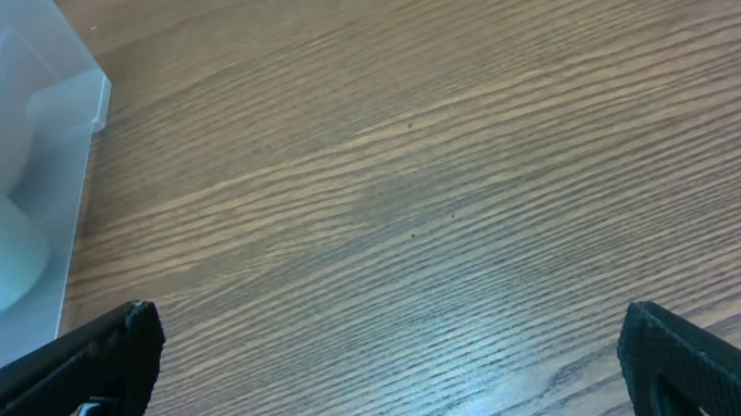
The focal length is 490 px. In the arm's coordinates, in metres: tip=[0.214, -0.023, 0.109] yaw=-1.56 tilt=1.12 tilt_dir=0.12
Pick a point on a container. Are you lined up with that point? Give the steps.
Container: pixel (8, 79)
Where the gripper would land if lowered vertically: below the picture
Error right in the picture: about -0.233 m
Error up in the picture: about 0.175 m
Picture right, in the arm's axes = (cos(yaw), sin(yaw)) = (cos(-1.56), sin(-1.56)) = (0.011, -1.000)
Picture up, in the arm's axes = (-sin(yaw), cos(yaw)) = (1.000, 0.011)
Move = error right * picture right + error up * picture up = -0.233 * (0.011, -1.000) + 0.175 * (1.000, 0.011) = (0.172, 0.235) m
Goal = tip + move = (0.214, -0.023) + (0.172, 0.235) = (0.386, 0.212) m
Distance to move = sqrt(0.172^2 + 0.235^2) = 0.291 m
Lined up (within 0.02 m)? 0.291 >= 0.02, so no
